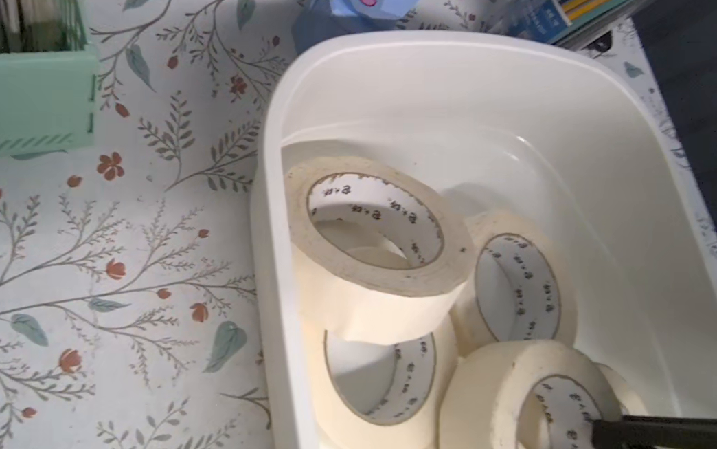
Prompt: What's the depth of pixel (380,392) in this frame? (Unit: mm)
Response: 325

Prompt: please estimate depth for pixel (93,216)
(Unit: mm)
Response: 244

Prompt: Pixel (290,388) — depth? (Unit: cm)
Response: 20.6

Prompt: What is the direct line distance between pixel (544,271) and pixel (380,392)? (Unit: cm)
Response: 16.1

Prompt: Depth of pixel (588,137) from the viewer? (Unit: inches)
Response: 18.0

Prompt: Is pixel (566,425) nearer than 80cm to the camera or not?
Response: Yes.

